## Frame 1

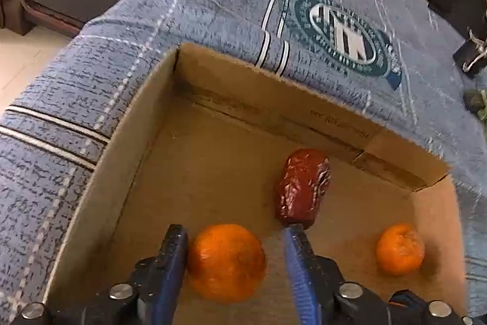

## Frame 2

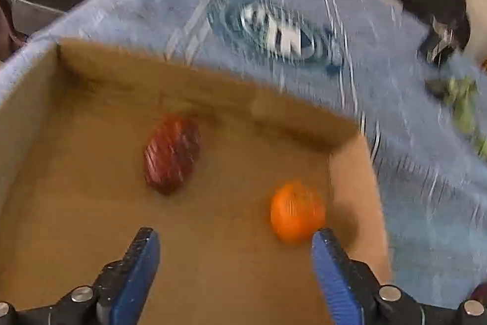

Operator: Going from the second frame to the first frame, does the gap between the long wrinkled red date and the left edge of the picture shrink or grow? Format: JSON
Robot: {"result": "grow"}
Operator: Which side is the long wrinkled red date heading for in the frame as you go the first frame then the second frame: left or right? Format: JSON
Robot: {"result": "left"}
